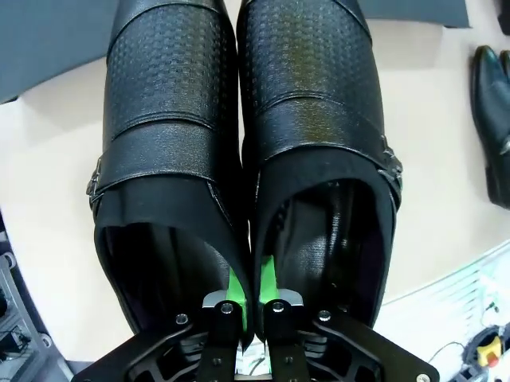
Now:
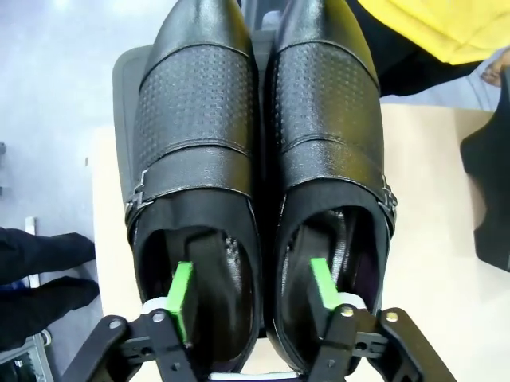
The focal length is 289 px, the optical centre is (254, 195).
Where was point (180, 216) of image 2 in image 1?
moved
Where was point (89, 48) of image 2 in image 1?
out of view
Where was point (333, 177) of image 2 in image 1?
moved
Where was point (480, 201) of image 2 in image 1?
out of view
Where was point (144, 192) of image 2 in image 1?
moved
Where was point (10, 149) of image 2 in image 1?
out of view
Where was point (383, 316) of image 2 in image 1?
on the gripper
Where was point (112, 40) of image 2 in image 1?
out of view
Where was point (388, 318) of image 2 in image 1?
on the gripper
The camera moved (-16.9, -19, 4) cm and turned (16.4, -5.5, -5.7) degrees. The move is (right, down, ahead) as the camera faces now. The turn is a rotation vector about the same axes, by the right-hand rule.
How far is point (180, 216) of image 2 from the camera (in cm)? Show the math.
In image 1: it moved, so can't triangulate
Depth by eye ~ 12.1 cm
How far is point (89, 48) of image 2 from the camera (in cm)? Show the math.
In image 1: out of view, so can't triangulate
Depth by eye ~ 128.8 cm
